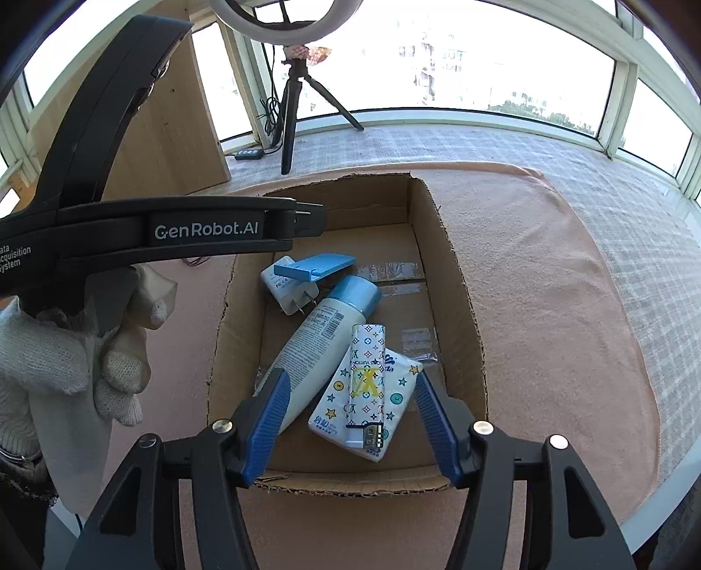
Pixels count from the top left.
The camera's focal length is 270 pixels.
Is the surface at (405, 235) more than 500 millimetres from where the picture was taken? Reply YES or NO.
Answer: NO.
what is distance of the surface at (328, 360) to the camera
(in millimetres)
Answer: 189 millimetres.
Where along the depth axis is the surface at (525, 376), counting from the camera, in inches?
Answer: 7.6 inches.
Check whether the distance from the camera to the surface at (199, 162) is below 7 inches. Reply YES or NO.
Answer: NO.
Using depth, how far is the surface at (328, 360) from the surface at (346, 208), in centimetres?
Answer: 16.6 centimetres.
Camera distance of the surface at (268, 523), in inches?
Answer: 6.1 inches.
